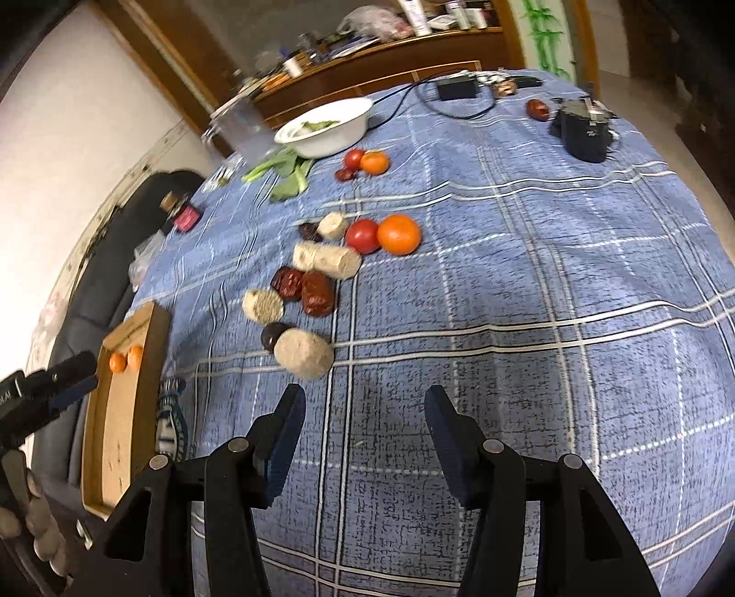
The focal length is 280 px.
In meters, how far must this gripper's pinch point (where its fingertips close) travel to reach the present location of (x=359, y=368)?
0.062

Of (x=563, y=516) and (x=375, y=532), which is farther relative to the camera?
(x=375, y=532)

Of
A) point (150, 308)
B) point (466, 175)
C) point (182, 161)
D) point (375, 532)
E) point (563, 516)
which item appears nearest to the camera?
point (563, 516)

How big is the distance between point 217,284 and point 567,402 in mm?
372

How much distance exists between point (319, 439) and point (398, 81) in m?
0.959

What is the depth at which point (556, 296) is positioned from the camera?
15.4 centimetres

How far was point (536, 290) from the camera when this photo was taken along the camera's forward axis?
0.163 meters

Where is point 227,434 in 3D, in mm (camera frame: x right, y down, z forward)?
(-116, 100, 206)

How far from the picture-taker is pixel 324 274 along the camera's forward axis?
0.743 ft

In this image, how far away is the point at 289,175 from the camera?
390 millimetres

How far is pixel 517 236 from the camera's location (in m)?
0.171

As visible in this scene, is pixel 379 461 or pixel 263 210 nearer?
pixel 379 461

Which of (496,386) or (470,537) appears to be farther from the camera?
(496,386)

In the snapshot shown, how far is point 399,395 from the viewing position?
0.170m

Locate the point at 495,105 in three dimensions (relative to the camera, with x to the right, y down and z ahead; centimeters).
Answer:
(19.6, -31.4, 29.6)

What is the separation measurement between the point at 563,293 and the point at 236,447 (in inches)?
7.66

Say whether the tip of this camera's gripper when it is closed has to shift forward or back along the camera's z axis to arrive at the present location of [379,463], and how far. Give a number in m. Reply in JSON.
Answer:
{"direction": "forward", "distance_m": 0.025}

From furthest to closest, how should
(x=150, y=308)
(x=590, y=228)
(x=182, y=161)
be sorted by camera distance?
1. (x=182, y=161)
2. (x=150, y=308)
3. (x=590, y=228)

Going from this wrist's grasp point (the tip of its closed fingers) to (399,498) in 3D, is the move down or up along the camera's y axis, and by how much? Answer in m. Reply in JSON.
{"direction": "down", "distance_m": 0.068}

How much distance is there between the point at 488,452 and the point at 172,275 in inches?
19.03

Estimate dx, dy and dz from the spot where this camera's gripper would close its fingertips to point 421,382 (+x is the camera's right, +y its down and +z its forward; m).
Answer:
(0.034, 0.004, 0.038)

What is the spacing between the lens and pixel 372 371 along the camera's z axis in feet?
0.613

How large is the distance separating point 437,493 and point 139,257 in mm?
1036

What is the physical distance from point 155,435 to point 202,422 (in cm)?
10.1

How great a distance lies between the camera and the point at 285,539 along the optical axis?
146mm

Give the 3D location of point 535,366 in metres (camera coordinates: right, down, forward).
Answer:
(0.102, 0.029, 0.143)

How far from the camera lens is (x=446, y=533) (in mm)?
116
